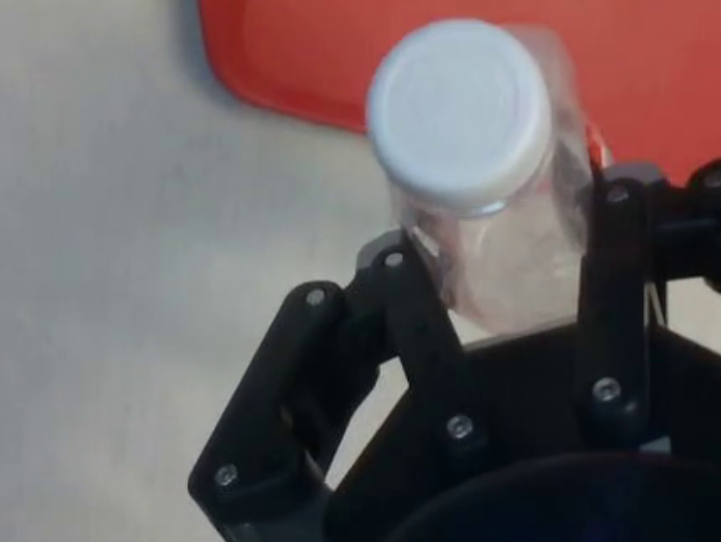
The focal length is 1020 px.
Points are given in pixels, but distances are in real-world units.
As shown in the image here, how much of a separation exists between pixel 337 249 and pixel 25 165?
0.134 meters

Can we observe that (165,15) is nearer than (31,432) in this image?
Yes

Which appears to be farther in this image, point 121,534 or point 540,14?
point 121,534

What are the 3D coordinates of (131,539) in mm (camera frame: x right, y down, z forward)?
(-110, 129, 488)

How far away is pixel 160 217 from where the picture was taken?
435 mm

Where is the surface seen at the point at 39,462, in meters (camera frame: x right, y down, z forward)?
(-0.146, 0.087, 0.464)

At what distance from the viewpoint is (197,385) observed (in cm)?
46.6

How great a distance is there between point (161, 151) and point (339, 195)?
0.078 meters

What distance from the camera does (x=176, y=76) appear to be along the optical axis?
0.416 meters

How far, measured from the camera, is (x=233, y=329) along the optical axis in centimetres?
46.0

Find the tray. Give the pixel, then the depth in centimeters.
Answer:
[711, 24], 45.6 centimeters

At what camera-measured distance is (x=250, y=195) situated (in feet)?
1.443

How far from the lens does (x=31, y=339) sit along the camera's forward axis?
1.452ft

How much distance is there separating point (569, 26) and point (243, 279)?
0.178 meters

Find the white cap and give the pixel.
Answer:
(460, 116)

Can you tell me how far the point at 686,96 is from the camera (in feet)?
1.526

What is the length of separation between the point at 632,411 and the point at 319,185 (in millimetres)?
321

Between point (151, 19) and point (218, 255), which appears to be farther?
point (218, 255)

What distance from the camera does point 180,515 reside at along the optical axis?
0.489m
